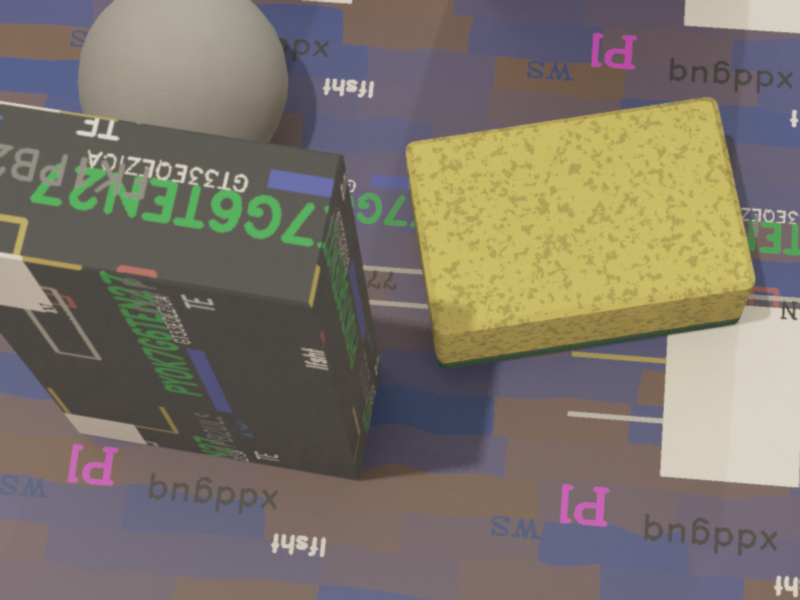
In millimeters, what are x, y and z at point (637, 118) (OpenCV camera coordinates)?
(74, -56, 611)

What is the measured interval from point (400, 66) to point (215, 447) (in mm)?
147

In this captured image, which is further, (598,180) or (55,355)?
(598,180)

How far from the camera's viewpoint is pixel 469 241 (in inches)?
23.63

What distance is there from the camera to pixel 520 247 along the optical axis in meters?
0.599

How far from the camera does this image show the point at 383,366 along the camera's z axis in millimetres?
631

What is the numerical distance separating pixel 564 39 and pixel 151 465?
0.199 meters

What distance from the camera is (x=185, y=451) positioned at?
24.59 inches

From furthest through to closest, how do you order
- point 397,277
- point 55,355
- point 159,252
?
point 397,277 → point 55,355 → point 159,252

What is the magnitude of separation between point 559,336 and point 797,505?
91 millimetres

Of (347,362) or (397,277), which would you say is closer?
(347,362)

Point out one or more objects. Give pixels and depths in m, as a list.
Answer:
- ball [186, 67]: 0.595 m
- sponge [578, 232]: 0.600 m

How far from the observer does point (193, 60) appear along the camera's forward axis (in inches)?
23.43

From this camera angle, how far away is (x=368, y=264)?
0.642m

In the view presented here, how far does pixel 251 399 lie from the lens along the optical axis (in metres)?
0.543

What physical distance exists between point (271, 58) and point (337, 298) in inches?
5.65

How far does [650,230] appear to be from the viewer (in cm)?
59.9

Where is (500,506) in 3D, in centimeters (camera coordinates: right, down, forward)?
(3.1, 6.5, 61.5)
